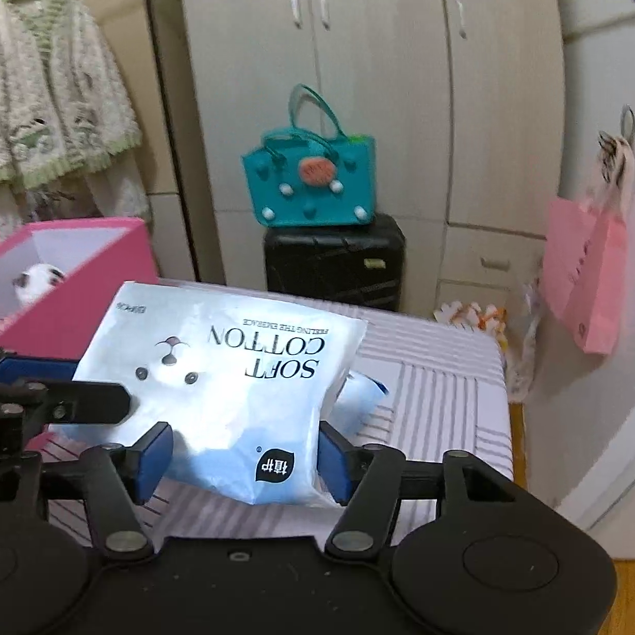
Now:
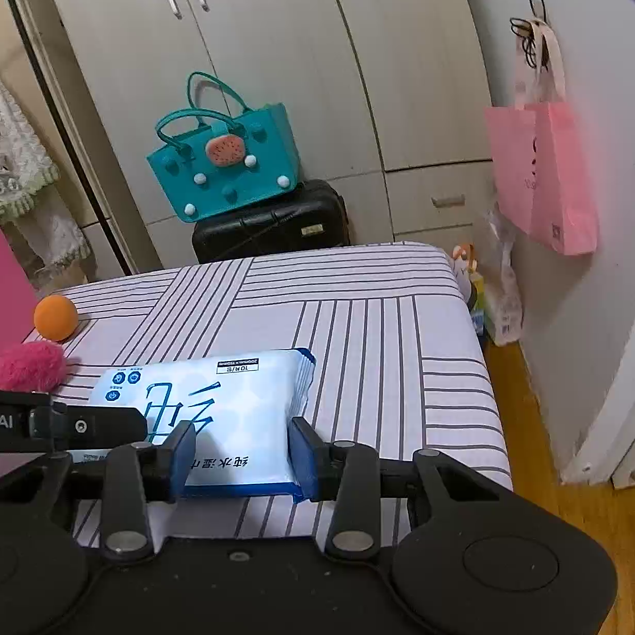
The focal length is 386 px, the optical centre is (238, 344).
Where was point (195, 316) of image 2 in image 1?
hidden
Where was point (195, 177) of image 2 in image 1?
[281, 186]
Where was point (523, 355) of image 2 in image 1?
[523, 417]
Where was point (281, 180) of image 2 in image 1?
[358, 211]
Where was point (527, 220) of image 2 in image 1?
[560, 307]
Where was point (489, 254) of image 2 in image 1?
[517, 320]
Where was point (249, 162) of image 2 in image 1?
[335, 188]
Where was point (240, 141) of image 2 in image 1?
[332, 166]
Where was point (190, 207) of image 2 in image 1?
[268, 212]
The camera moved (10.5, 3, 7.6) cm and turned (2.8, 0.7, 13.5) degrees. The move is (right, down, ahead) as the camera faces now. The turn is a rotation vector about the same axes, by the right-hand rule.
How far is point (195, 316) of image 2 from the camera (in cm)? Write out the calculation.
In image 1: hidden, so can't triangulate
Depth by eye: about 27.7 cm
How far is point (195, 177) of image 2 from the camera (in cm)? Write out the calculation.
In image 1: (281, 186)
Lens distortion: too large to triangulate
Depth by eye: about 82.0 cm
